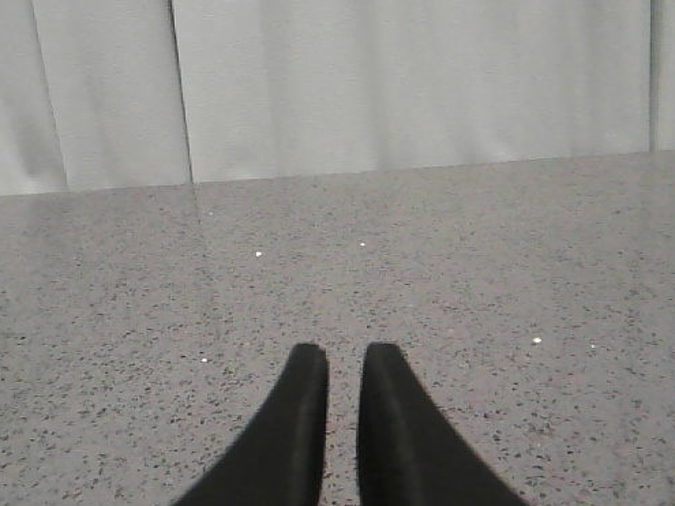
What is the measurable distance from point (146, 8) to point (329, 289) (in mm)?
335

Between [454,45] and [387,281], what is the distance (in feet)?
0.986

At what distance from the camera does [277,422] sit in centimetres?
8.7

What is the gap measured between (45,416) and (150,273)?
0.148 metres

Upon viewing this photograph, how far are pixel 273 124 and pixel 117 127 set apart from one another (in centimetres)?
14.2

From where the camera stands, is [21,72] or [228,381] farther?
[21,72]

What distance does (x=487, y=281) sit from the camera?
39.6 cm

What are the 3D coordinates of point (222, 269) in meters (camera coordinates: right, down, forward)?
(-0.075, 0.010, 0.442)

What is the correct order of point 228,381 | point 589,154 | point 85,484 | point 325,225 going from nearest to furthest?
point 85,484
point 228,381
point 325,225
point 589,154

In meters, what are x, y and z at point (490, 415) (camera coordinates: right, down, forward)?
(0.063, 0.066, 0.283)

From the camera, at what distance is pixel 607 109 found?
2.035 ft

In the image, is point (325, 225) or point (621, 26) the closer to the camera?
point (325, 225)

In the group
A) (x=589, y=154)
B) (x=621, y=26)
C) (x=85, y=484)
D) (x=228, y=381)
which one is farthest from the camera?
(x=589, y=154)

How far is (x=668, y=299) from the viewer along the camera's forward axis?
0.361 metres

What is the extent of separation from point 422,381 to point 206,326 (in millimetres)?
127

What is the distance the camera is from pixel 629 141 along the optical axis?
2.060ft

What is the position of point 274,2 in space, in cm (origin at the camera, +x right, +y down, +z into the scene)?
(-5.5, -21.8, 57.1)

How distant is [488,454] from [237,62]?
0.435m

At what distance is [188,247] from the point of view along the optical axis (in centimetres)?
48.1

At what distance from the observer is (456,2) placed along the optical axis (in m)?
0.594

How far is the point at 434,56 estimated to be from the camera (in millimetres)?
616

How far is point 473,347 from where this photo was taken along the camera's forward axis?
1.090 ft

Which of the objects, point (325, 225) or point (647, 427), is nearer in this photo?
point (647, 427)
